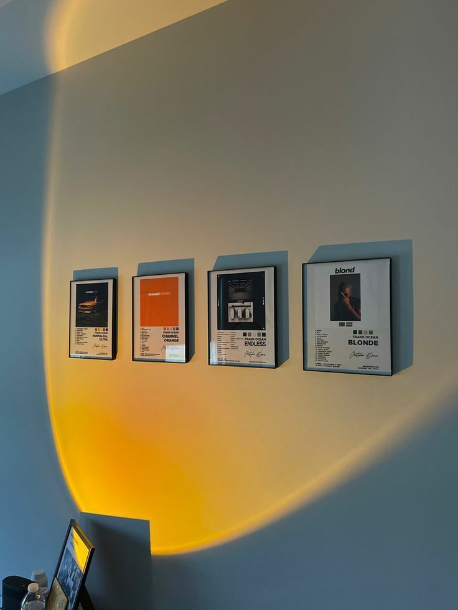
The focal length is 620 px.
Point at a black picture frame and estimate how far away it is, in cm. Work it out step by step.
Location: (304, 319)
Edge pixels: (343, 373), (346, 258)
Span in the image = sqrt((346 - 343)^2 + (373 - 258)^2) = 115 px
Actual span ≈ 30.0 cm
Depth = focal length * actual span / span in the image = 620 * 30.0 / 115 = 161.7 cm
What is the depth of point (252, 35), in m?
1.749
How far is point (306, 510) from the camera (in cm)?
162.3
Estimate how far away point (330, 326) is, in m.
1.603
